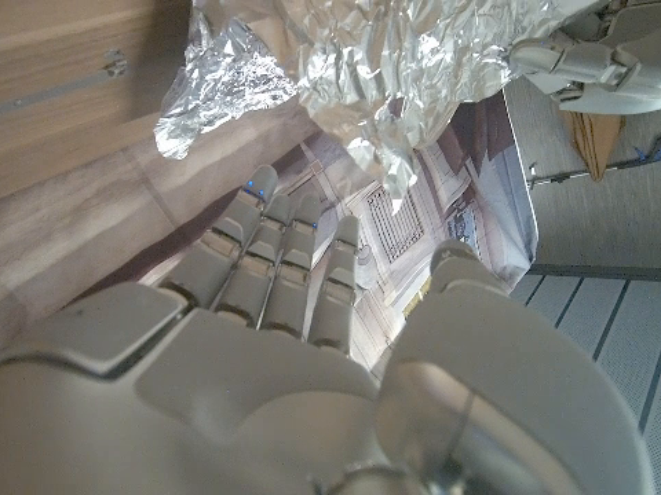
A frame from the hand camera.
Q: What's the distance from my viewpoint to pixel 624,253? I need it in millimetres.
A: 1924 mm.
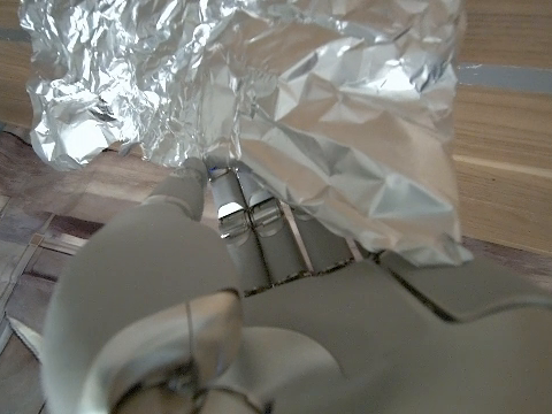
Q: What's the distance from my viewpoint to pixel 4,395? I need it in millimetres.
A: 367 mm.
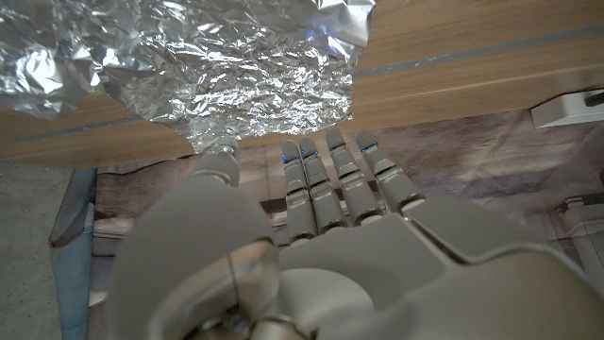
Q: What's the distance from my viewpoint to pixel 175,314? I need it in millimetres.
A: 42 mm.
